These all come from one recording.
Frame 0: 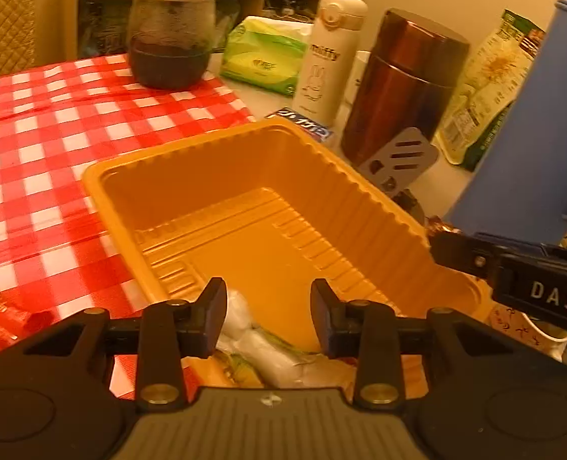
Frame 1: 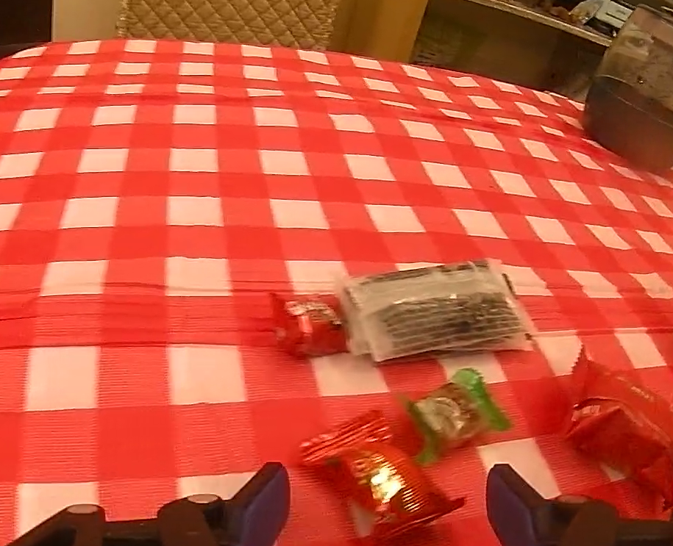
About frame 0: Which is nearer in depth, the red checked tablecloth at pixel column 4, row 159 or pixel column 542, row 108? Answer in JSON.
{"result": "pixel column 542, row 108"}

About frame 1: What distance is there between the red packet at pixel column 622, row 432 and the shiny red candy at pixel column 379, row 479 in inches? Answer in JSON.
{"result_in": 4.0}

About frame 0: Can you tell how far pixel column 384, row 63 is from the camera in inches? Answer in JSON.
{"result_in": 14.6}

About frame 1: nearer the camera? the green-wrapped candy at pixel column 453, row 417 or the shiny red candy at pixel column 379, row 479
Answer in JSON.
{"result": "shiny red candy"}

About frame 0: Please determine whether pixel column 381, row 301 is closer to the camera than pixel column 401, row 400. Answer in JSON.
{"result": false}

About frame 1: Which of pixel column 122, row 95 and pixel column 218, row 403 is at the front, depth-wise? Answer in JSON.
{"result": "pixel column 218, row 403"}

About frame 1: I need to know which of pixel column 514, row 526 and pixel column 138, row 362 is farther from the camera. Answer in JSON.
{"result": "pixel column 138, row 362"}

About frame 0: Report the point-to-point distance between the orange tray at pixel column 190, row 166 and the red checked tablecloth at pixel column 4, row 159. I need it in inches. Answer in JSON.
{"result_in": 8.7}

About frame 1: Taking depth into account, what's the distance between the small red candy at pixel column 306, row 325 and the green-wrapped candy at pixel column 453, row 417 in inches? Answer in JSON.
{"result_in": 2.4}

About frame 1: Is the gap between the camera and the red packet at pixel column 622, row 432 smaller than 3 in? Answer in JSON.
{"result": false}

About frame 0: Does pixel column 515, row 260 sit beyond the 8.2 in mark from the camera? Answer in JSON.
{"result": false}

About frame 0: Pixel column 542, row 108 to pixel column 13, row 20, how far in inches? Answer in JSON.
{"result_in": 46.5}

